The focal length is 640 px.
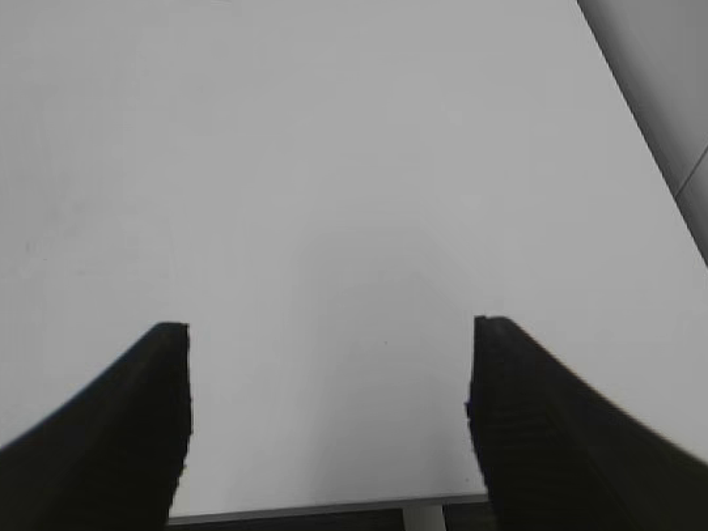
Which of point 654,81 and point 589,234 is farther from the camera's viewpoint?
point 654,81

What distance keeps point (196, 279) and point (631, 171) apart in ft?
1.006

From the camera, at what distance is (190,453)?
1.116ft

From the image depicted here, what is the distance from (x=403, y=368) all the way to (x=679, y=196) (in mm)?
271

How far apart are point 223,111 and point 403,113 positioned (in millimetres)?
137

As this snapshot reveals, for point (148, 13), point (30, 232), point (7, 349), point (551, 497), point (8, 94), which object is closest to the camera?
point (551, 497)

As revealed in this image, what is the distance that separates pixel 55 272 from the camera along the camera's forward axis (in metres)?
0.399

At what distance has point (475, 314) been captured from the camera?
389 millimetres

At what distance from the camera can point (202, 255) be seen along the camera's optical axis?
40.8 cm

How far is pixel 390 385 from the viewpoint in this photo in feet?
1.192

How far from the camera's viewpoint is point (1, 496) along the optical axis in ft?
0.226

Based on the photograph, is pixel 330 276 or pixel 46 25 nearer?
pixel 330 276

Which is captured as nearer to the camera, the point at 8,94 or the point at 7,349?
the point at 7,349

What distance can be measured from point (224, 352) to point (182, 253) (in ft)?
0.254

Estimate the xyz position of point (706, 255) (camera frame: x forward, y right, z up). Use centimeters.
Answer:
(45.9, 24.6, 0.7)

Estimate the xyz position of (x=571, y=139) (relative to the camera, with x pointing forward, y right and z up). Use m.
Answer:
(0.471, 0.159, 0.093)

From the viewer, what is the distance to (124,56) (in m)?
0.511

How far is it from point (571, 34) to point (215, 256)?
1.165 ft

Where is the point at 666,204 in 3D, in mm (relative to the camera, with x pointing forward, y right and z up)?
(440, 211, 41)

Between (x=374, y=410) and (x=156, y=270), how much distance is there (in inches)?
6.37

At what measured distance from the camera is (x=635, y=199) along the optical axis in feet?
1.446

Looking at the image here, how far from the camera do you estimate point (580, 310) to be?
39.2 centimetres

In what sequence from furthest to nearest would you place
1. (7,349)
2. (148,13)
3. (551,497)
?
(148,13) > (7,349) > (551,497)
